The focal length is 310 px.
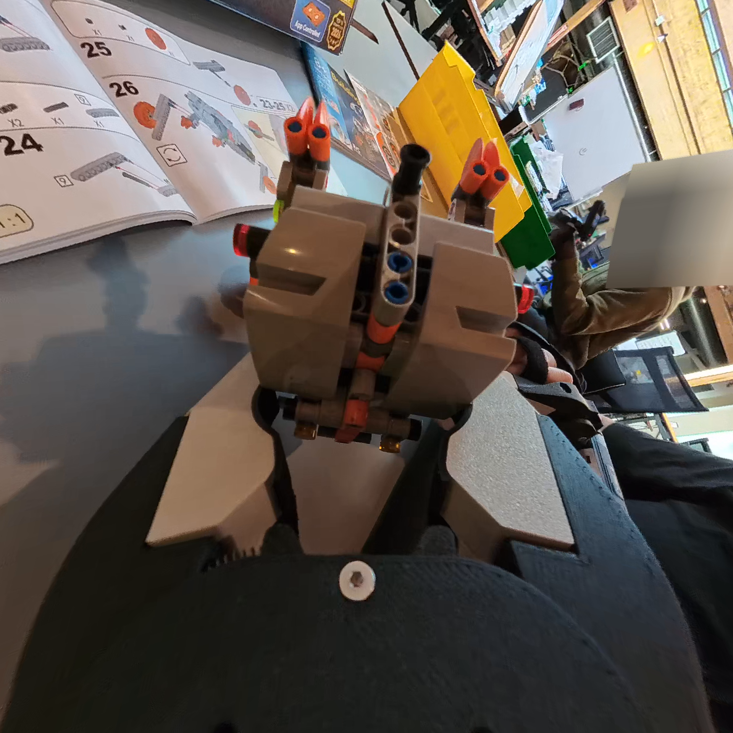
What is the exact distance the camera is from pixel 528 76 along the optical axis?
1204 mm

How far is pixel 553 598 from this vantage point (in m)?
0.05

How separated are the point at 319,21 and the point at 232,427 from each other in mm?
413

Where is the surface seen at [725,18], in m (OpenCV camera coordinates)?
(4.234, -4.112, 3.630)

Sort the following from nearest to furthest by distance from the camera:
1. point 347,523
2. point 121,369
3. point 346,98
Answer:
point 121,369 → point 347,523 → point 346,98

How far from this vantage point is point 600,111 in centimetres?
282.7

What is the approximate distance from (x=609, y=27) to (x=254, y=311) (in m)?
7.66

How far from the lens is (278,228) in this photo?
7.3cm

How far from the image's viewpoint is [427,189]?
0.51 metres

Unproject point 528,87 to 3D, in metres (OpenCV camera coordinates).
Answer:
(2.574, -4.435, 4.897)

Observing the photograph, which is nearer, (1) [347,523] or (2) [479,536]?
(2) [479,536]

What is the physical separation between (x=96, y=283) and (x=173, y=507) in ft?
0.42

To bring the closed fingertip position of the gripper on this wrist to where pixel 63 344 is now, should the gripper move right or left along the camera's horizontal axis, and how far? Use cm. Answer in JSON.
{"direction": "left", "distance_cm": 12.3}

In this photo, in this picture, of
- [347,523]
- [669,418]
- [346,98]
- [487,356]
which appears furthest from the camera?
[669,418]

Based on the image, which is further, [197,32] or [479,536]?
[197,32]

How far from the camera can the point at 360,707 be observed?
38 mm

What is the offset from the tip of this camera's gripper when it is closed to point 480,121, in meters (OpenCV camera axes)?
(0.177, -0.363, 0.322)

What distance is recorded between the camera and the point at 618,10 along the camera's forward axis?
4.44m

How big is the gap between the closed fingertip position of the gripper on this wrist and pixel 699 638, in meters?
0.33

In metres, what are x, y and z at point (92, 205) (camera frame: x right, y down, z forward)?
(-0.117, -0.069, 0.131)

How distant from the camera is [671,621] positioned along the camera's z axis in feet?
0.16

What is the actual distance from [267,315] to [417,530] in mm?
202

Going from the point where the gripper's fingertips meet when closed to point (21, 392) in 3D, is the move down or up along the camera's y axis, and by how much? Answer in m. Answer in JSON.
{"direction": "down", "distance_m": 0.024}

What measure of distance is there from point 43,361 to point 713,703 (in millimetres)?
427

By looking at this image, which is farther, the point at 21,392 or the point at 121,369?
the point at 121,369

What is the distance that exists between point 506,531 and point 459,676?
1.04 inches

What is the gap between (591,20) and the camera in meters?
4.68
